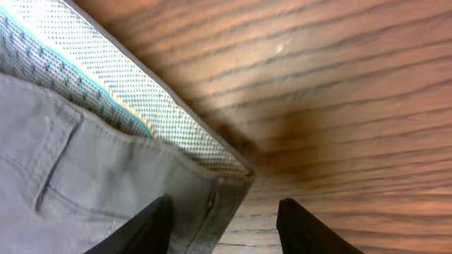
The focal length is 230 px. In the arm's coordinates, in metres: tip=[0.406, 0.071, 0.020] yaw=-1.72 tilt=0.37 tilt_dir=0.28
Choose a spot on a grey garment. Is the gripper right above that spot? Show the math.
Grey garment: at (85, 173)
Spot straight below the gripper: (228, 197)
Offset right in the image ≈ -0.080 m
Offset up in the image ≈ 0.006 m
Image right, in the arm's axes = (cos(yaw), sin(yaw)) = (cos(-1.72), sin(-1.72)) = (-0.149, -0.989)
Image up, in the arm's axes = (-sin(yaw), cos(yaw)) = (0.989, -0.149)
Move = offset right · image right + offset up · image up = -0.080 · (-0.149, -0.989) + 0.006 · (0.989, -0.149) = (0.018, 0.078) m
Target = tip + move = (0.406, 0.071) + (0.018, 0.078) = (0.424, 0.149) m
Length of the move = √(0.018² + 0.078²) = 0.080 m
Lined up (within 0.02 m)? 0.080 ≥ 0.02, so no
